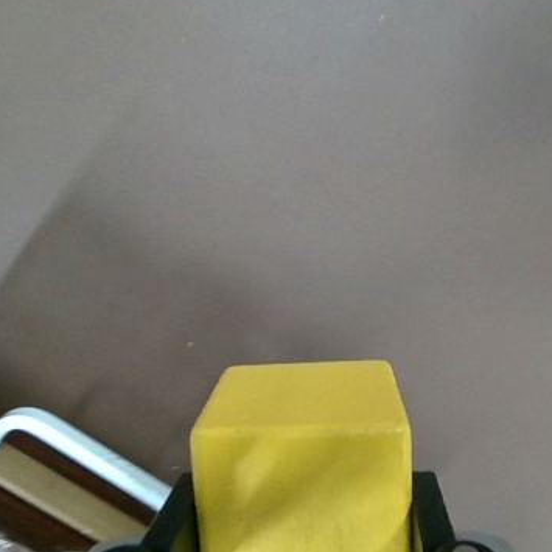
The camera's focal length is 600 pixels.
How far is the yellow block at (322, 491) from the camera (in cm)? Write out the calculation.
Real span ≈ 4.9 cm
Edge pixels: (194, 500), (412, 486)
Span in the image = √((412 - 194)² + (500 - 486)²) = 218 px
Distance = focal length · real span / span in the image = 600 · 4.9 / 218 = 13.5 cm
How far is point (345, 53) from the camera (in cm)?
40.3
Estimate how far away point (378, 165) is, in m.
0.423
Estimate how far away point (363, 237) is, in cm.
43.4
